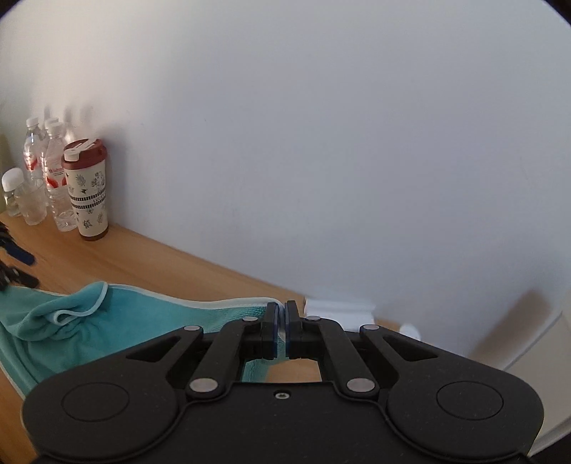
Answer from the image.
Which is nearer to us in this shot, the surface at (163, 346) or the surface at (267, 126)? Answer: the surface at (163, 346)
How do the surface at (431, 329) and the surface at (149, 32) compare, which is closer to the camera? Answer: the surface at (149, 32)
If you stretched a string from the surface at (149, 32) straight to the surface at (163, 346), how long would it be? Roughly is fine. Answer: 16 in
